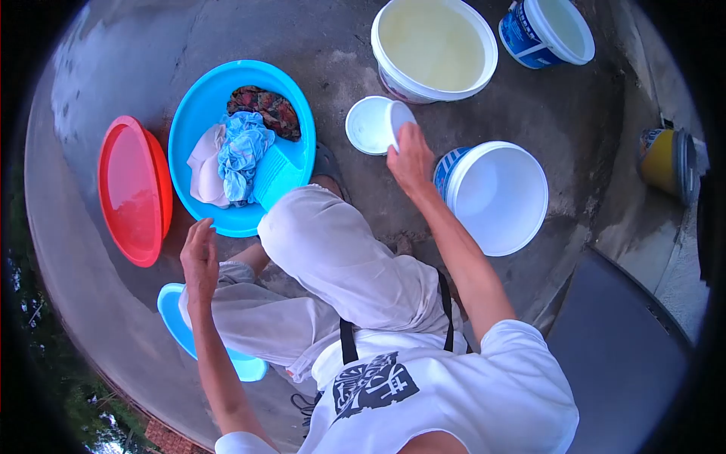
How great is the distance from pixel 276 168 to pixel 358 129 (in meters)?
0.24

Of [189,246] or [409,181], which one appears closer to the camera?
[189,246]

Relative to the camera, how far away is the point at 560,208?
0.67 meters

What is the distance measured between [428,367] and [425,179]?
12.18 inches

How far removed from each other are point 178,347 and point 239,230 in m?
0.96

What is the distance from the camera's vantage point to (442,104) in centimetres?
60.0

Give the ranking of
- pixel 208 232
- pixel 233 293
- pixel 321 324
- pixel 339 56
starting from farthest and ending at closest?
pixel 339 56 → pixel 321 324 → pixel 233 293 → pixel 208 232

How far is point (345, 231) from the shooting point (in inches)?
12.61

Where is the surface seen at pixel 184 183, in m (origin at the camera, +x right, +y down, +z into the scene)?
(-0.548, -0.136, 0.552)

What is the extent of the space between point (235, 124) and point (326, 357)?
25.41 inches

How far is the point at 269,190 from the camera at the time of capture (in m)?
0.59

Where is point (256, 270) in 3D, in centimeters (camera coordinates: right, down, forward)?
(-27.1, 11.1, 54.6)

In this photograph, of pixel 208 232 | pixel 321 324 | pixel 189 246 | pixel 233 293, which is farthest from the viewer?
pixel 321 324

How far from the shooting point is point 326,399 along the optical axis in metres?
0.28

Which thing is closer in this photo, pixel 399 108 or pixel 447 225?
pixel 447 225

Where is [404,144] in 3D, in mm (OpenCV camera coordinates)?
(75, -146, 389)

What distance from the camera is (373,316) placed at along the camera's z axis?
36.9cm

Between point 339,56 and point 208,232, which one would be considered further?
point 339,56

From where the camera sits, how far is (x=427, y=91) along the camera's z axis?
374 millimetres

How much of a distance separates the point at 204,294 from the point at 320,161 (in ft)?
1.60

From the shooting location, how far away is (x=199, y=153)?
56.2cm

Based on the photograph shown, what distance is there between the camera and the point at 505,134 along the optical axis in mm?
604

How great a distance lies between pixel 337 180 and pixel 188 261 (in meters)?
0.49
